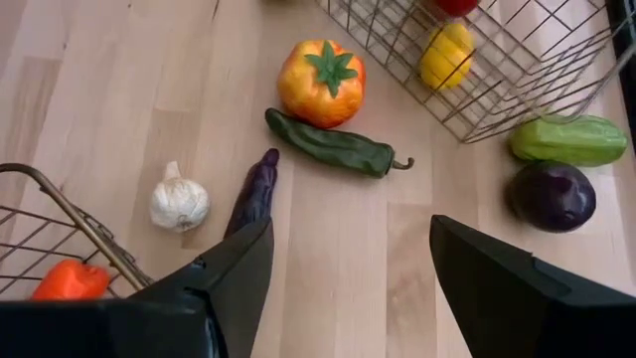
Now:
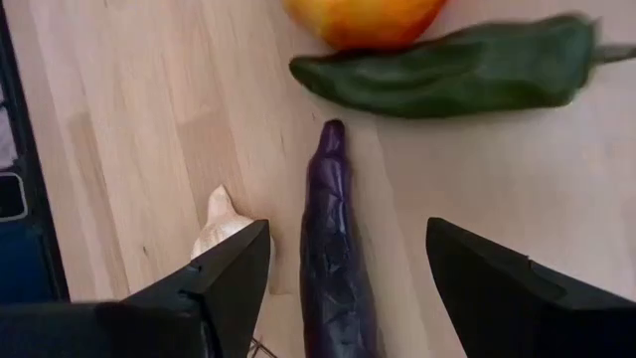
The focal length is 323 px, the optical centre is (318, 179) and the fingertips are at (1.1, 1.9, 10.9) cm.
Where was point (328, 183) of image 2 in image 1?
[265, 178]
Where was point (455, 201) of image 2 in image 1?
[322, 207]
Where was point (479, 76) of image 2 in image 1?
[353, 153]
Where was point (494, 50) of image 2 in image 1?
[361, 146]
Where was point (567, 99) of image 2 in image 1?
[380, 177]
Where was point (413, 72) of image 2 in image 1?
[327, 140]
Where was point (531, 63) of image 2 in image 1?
[372, 156]
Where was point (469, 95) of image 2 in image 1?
[347, 159]
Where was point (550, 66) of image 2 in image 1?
[378, 160]
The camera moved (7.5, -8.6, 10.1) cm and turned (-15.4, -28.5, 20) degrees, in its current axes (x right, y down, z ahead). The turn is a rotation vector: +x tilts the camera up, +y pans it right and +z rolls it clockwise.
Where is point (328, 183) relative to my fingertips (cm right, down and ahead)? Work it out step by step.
Match in image 1: (265, 178)
Lens distortion: small
Corrected for the turn = (265, 178) rotated by (15.4, 28.5, -20) degrees = (416, 77)
Parallax in y = 77 - 183 = -106 px
Pixels from centre = 77 - 179 = -102 px
Depth = (focal length × move down - pixels from centre × move ahead) / parallax = (323 × (-8.6) - (-102) × 10.1) / (-106) = (-2777.8 - (-1030.2)) / (-106) = -1747.6 / (-106) = 16.5 cm
Right of the camera = (x - centre x) × depth / focal length = (328 - 318) × 16.5 / 323 = 0.5 cm
Down from the camera = (y - centre y) × depth / focal length = (183 - 179) × 16.5 / 323 = 0.2 cm
From the fingertips = (right, down, depth) - fingertips = (0.5, 0.2, 16.5) - (1.1, 1.9, 10.9) = (-0.6, -1.7, 5.6) cm
Would the fingertips close on that exact spot? no
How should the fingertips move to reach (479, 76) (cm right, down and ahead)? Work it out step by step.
Match in image 1: (353, 153)
Lens distortion: small
Corrected for the turn = (353, 153) rotated by (15.4, 28.5, -20) degrees = (515, -1)
Parallax in y = -1 - 76 = -77 px
Pixels from centre = -1 - 179 = -180 px
Depth = (focal length × move down - pixels from centre × move ahead) / parallax = (323 × (-8.6) - (-180) × 10.1) / (-77) = (-2777.8 - (-1818)) / (-77) = -959.8 / (-77) = 12.5 cm
Right of the camera = (x - centre x) × depth / focal length = (479 - 318) × 12.5 / 323 = 6.2 cm
Down from the camera = (y - centre y) × depth / focal length = (76 - 179) × 12.5 / 323 = -4.0 cm
From the fingertips = (right, down, depth) - fingertips = (6.2, -4.0, 12.5) - (1.1, 1.9, 10.9) = (5.1, -5.9, 1.6) cm
Would the fingertips close on that exact spot? no
